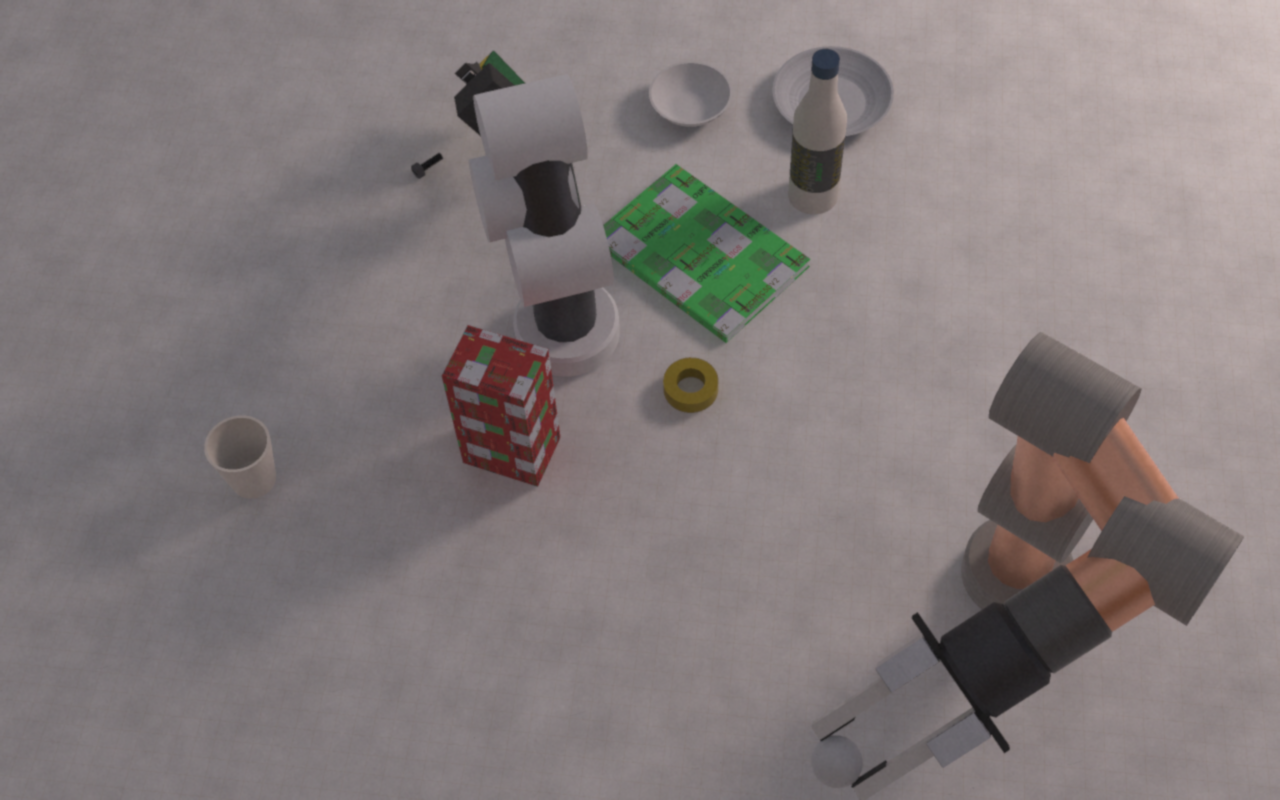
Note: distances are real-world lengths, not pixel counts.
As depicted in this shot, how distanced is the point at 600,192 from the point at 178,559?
654 mm

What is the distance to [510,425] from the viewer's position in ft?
5.454

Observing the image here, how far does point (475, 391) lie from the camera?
162.9 cm

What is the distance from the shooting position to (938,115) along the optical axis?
79.46 inches

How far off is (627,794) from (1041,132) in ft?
3.164

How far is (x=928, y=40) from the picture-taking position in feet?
6.840

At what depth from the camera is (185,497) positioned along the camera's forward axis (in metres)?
1.765

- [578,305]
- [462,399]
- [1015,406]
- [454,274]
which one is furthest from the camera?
[454,274]

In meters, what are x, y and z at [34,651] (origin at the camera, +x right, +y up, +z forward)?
(-0.620, -0.257, 1.675)

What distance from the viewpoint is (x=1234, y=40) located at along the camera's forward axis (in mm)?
2069

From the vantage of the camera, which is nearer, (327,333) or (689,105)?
(327,333)

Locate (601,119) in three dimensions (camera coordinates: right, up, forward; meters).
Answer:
(-0.048, 0.348, 2.031)

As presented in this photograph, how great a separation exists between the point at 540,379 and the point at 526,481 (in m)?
0.156

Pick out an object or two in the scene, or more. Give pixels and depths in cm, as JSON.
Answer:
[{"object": "bolt", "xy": [425, 165], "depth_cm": 198.4}, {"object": "bottle", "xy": [818, 139], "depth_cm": 182.9}]

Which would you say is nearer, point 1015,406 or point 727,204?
point 1015,406

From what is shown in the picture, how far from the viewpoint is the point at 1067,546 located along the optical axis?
4.930 feet

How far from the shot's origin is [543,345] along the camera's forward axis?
1.813 m

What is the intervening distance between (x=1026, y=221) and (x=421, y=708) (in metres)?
0.900
